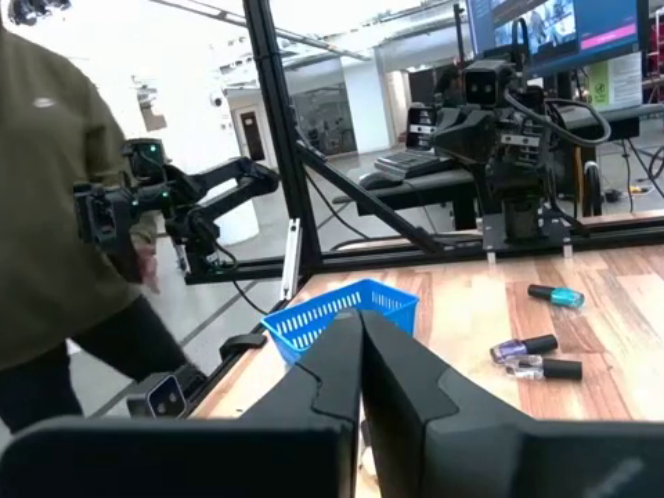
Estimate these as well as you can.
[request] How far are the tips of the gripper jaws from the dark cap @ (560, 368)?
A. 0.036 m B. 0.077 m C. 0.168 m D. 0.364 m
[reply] D
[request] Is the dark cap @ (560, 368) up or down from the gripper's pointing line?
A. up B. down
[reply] B
